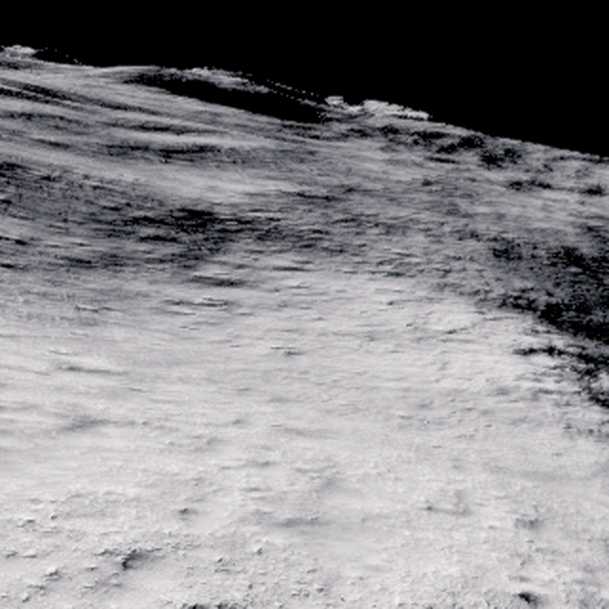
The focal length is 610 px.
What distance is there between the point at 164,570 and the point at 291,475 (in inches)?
145

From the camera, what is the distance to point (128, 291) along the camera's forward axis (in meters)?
22.5

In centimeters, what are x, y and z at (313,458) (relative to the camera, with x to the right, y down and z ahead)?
(12, 264, 1064)

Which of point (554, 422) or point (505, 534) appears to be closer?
point (505, 534)

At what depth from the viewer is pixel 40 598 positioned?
523 cm

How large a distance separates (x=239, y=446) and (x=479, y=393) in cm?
958

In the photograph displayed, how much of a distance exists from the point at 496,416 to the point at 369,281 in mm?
17364

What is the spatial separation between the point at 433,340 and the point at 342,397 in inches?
372

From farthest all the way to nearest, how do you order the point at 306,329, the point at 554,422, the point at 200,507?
the point at 306,329 → the point at 554,422 → the point at 200,507

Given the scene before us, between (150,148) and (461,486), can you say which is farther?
(150,148)

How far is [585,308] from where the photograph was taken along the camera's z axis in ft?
131

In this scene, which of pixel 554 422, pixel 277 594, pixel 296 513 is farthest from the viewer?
pixel 554 422

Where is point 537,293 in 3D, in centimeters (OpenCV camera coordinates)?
(1447, -78, 3989)

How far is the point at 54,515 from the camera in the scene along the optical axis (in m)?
6.73

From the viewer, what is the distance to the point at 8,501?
679 centimetres

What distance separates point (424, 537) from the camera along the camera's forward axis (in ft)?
27.7

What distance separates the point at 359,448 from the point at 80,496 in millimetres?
5714

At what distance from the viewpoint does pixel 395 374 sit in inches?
729

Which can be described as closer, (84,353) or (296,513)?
(296,513)

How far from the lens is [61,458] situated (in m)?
8.38

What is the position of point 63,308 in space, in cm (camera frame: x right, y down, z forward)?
(-763, 11, 1847)

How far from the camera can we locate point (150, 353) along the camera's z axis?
15.9m

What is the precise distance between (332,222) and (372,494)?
3826cm
